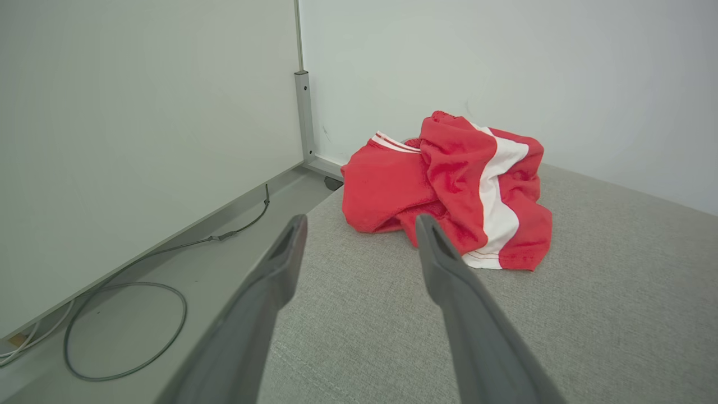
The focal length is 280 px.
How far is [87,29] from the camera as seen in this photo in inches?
16.64

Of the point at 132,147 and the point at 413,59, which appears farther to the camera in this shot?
the point at 413,59

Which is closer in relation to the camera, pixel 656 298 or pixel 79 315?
pixel 656 298

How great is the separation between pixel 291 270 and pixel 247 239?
77.8 cm

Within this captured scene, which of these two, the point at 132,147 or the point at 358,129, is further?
the point at 358,129

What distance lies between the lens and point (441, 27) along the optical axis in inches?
23.57

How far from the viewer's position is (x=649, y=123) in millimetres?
478

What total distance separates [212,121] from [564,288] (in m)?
0.717

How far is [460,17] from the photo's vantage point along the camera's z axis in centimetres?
57.0

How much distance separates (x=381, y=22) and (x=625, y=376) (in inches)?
29.10

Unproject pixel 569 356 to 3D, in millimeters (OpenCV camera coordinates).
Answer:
(169, 128, 210)

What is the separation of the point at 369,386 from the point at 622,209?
38.0 centimetres

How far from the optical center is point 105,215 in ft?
1.769

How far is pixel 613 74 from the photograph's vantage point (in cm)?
47.8

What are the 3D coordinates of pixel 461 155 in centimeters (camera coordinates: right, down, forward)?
(11.0, -4.1, 28.9)

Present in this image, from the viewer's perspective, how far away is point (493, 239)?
0.256 meters

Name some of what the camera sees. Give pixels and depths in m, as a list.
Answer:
- garment (449, 184): 0.289 m

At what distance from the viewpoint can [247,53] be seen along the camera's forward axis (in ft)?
2.162
